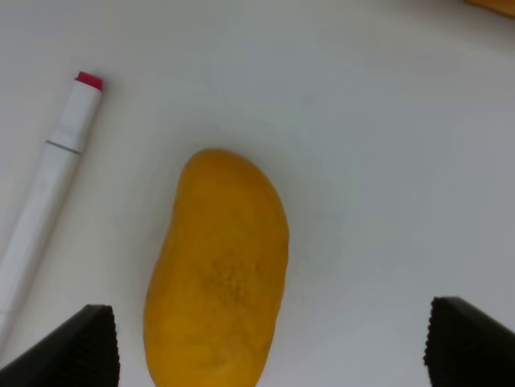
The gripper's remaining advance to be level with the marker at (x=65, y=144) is 11.8 centimeters.
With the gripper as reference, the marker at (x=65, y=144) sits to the left.
